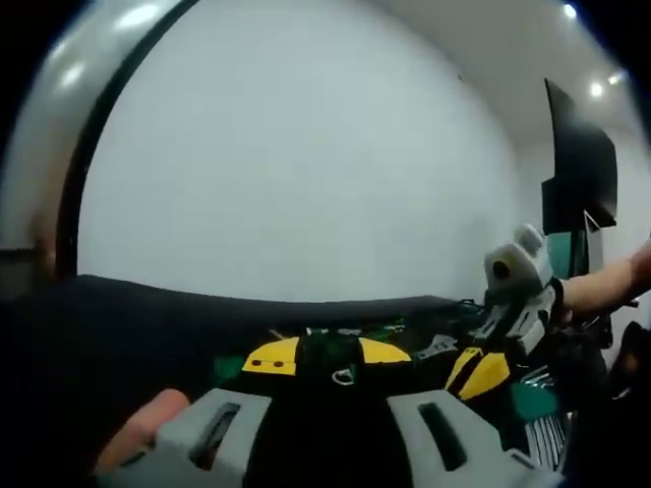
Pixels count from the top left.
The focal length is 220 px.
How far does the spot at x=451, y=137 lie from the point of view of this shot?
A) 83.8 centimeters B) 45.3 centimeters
A
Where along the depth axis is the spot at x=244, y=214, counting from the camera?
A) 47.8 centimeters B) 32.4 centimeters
A
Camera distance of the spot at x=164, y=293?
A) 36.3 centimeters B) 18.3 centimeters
A
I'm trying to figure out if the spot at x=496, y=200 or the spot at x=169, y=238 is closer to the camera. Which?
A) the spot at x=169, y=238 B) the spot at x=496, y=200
A
